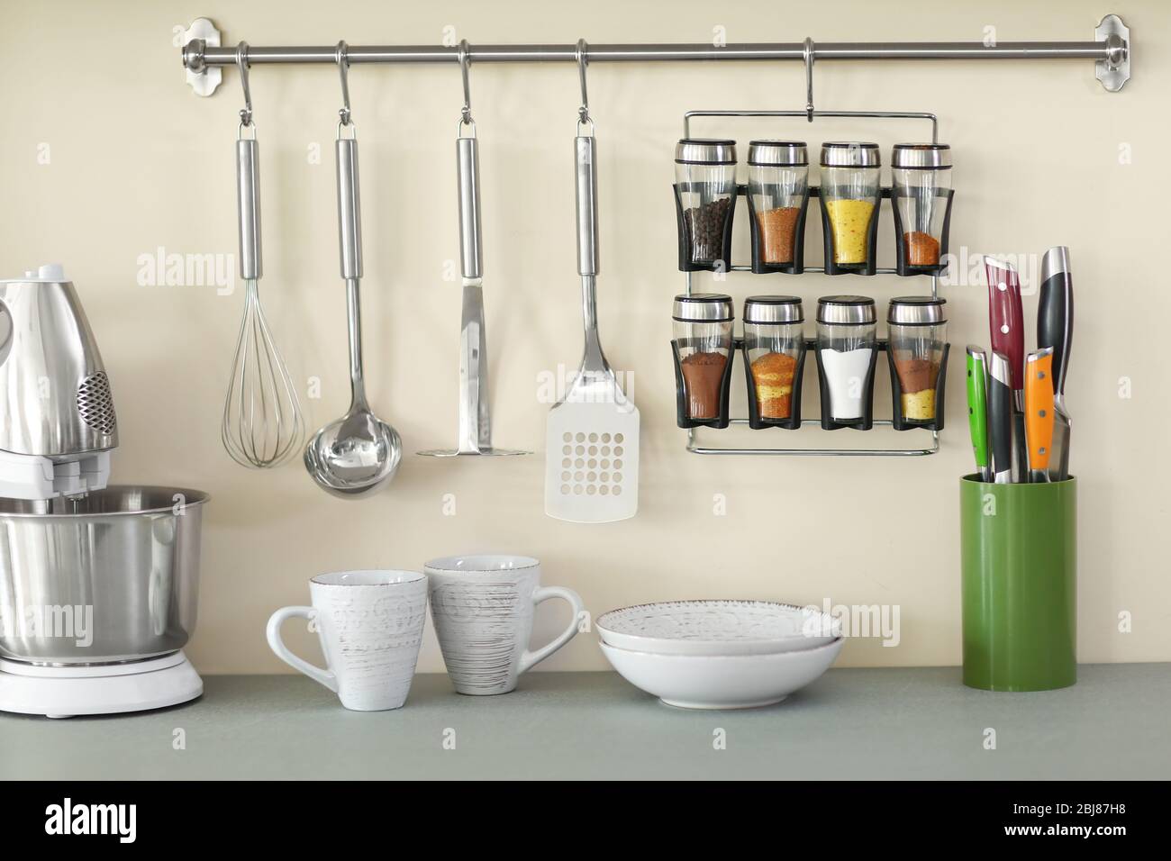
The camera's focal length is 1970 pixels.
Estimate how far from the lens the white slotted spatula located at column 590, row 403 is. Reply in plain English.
Along the camera's viewing axis, the white slotted spatula located at column 590, row 403 is 1.64 meters out.
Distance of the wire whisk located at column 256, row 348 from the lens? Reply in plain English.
The camera sees the wire whisk located at column 256, row 348 at a depth of 1.66 meters.
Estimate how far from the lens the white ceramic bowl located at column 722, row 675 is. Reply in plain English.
The white ceramic bowl located at column 722, row 675 appears at a camera distance of 1.49 meters.
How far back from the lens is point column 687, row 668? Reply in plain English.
The camera sees point column 687, row 668 at a depth of 1.50 meters.
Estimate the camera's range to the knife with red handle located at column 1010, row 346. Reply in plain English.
Looking through the camera, the knife with red handle located at column 1010, row 346 is about 1.59 meters away.
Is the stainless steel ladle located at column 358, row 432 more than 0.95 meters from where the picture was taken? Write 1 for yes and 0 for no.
1
